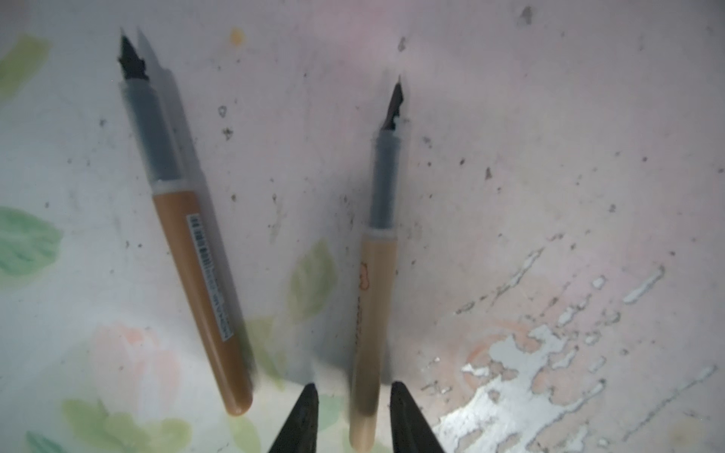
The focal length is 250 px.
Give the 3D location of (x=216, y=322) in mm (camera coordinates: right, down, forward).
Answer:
(-48, 25, 90)

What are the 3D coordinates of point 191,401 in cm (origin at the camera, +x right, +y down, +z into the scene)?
(-6.8, 6.0, 10.7)

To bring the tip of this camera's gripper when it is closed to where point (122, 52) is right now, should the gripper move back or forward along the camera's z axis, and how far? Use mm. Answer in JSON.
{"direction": "back", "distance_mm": 17}

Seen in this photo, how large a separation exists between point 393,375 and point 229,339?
64 millimetres

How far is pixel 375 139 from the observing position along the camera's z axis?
0.085m

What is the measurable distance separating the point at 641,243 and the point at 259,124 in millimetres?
137

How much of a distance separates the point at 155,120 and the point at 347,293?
81 mm

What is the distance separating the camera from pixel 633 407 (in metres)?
0.101

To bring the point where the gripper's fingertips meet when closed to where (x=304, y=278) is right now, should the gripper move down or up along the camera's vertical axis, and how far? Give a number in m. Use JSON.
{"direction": "up", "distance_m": 0.040}

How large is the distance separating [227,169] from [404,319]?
8.2 centimetres

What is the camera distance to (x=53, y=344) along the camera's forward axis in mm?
104

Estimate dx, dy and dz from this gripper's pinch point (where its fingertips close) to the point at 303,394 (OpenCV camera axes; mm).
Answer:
(-16, -5, -9)

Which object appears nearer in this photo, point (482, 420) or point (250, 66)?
point (250, 66)

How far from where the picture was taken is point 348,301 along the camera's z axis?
9.6 centimetres

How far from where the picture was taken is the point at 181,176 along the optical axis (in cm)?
8.3

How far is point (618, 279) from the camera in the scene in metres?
0.091

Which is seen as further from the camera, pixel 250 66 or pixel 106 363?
pixel 106 363

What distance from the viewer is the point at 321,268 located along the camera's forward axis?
0.094 m

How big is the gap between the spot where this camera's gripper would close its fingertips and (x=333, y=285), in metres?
0.038

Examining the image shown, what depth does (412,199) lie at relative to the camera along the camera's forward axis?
8.8 cm

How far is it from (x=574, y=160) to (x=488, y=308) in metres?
0.054

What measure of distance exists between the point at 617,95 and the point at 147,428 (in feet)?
0.694

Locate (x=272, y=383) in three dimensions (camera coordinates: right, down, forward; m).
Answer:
(-0.033, 0.052, 0.104)

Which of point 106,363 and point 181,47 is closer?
point 181,47

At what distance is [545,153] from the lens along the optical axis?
84mm
